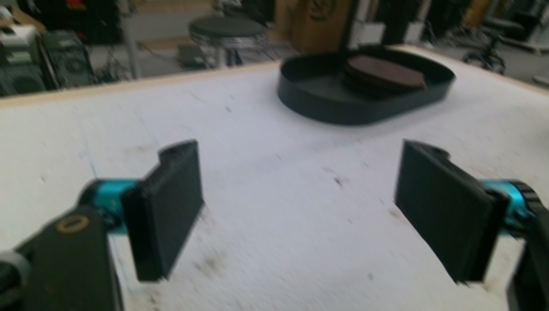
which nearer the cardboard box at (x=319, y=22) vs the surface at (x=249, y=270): the surface at (x=249, y=270)
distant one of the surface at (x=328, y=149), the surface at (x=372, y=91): the surface at (x=372, y=91)
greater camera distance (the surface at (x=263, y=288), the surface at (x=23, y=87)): the surface at (x=23, y=87)
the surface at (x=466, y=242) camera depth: 7 cm
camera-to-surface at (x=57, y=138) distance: 26 cm
